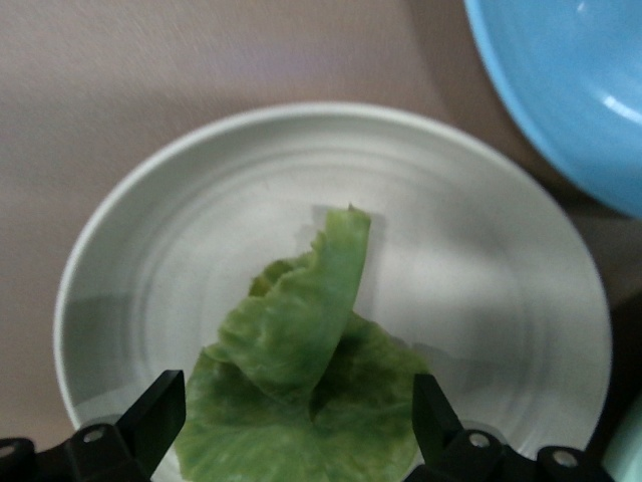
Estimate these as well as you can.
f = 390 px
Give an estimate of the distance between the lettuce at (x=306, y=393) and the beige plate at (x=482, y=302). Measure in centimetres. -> about 7.3 cm
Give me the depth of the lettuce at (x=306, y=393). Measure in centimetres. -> about 14.3 cm
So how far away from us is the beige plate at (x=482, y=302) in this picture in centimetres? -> about 14.4 cm
